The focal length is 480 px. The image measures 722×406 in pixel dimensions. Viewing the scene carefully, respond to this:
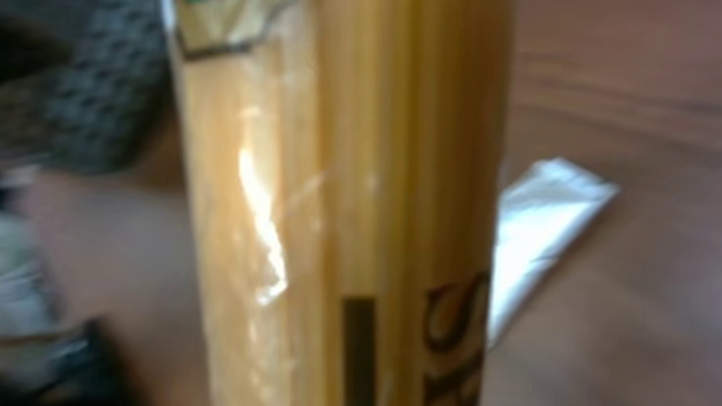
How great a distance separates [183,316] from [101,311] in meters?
0.168

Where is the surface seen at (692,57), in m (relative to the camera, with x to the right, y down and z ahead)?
(0.206, -0.091, 0.305)

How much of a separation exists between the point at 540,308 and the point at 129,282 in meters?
0.480

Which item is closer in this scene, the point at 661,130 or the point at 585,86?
the point at 661,130

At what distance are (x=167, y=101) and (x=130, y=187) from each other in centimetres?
12.7

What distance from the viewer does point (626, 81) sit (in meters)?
0.322

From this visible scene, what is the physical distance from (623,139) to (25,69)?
40.8cm

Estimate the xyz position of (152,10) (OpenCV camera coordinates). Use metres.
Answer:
(-0.233, -0.215, 0.526)

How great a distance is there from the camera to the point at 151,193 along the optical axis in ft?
1.948

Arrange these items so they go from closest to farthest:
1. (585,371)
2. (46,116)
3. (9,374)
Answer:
(585,371), (9,374), (46,116)

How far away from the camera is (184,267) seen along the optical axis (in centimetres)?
51.9

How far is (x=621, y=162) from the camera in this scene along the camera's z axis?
31.0 centimetres

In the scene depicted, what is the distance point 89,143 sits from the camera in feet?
1.800

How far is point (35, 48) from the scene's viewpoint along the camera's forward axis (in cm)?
32.8

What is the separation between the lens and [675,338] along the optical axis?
0.270 m

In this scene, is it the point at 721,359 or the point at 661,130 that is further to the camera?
the point at 661,130

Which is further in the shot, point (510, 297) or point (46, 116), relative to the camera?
point (46, 116)

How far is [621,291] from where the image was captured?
0.290m

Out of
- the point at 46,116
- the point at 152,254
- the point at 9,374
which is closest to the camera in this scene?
the point at 9,374

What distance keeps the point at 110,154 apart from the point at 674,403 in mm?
601

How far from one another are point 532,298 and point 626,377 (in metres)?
0.069

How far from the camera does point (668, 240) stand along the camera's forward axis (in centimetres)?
28.4

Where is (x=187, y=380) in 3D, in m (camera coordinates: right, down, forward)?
(-0.177, 0.182, 0.472)
